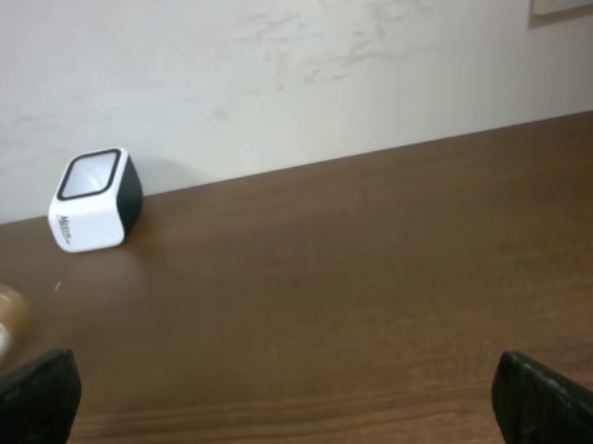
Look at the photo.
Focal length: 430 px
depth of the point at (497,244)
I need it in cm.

About 39.2 cm.

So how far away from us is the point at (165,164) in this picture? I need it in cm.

About 62.2 cm.

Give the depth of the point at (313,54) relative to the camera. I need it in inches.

About 21.6 in.

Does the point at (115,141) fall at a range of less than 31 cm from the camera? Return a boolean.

False

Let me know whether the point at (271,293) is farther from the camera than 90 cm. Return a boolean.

False

